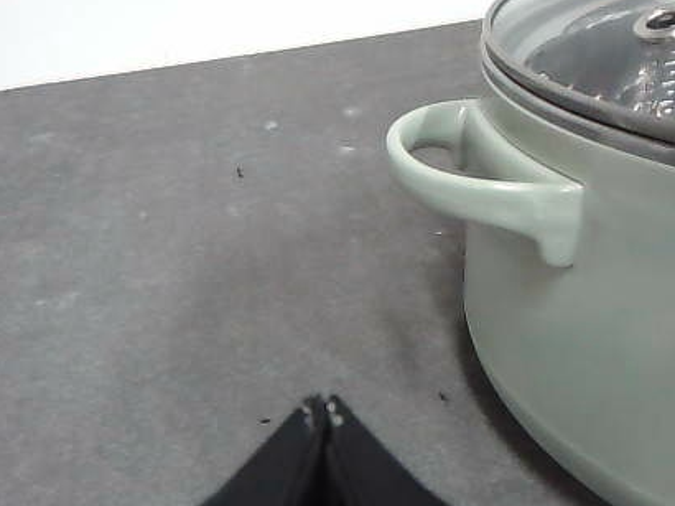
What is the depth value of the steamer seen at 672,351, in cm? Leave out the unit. 19.0
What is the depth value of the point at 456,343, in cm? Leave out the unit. 33.3
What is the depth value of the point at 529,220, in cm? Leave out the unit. 19.9
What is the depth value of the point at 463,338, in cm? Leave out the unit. 33.5
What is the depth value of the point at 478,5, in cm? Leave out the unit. 76.2
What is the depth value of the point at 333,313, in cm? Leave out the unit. 36.1
